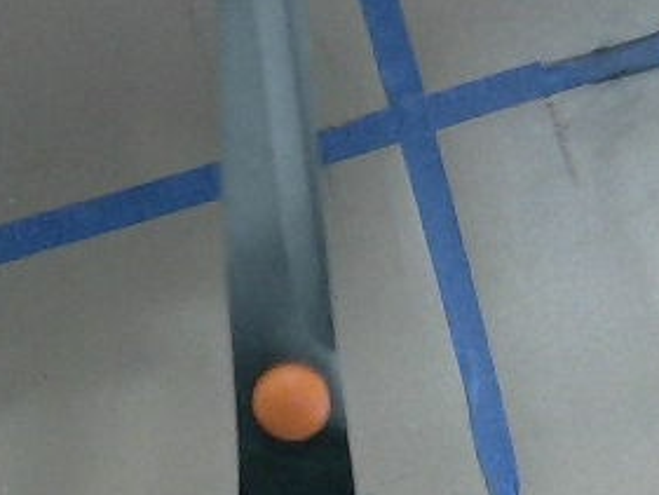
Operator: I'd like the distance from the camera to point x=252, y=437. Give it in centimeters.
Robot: 14.5 cm
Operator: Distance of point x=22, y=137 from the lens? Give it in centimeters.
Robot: 28.7 cm
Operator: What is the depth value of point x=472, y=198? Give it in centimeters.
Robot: 31.0 cm
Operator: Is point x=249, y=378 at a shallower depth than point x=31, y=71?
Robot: yes
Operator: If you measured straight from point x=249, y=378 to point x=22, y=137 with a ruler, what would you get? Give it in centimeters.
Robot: 16.5 cm
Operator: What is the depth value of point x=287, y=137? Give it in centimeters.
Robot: 14.4 cm
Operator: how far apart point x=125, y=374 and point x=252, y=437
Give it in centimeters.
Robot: 16.4 cm
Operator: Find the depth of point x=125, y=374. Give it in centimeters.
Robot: 30.2 cm
